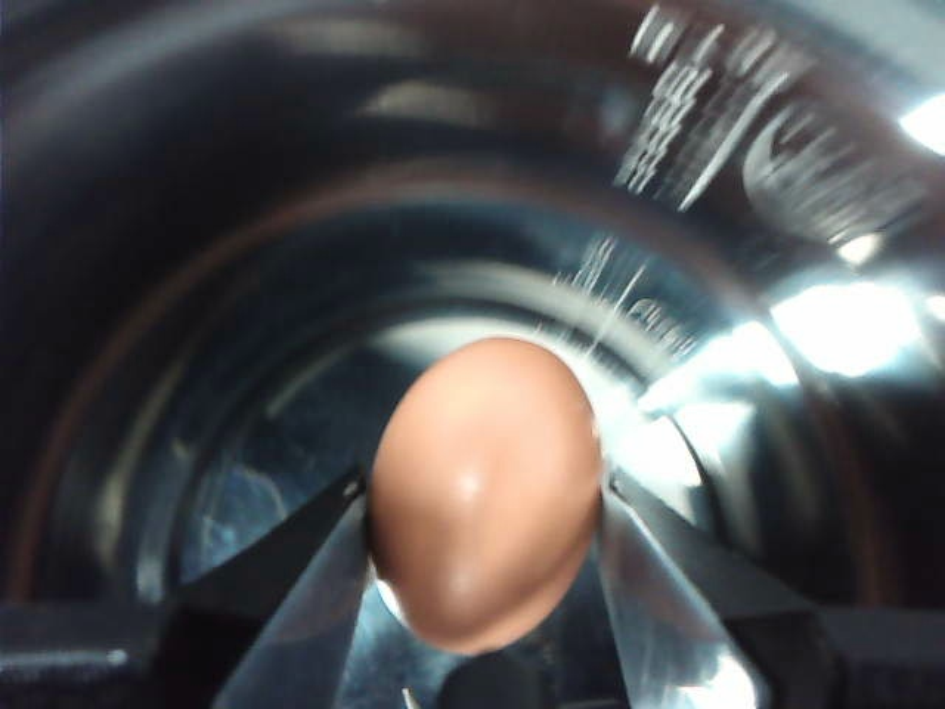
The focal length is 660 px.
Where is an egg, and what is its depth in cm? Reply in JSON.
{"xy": [483, 498], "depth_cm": 10.2}
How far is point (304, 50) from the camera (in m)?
0.129
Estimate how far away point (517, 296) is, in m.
0.195
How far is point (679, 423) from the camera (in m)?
0.187
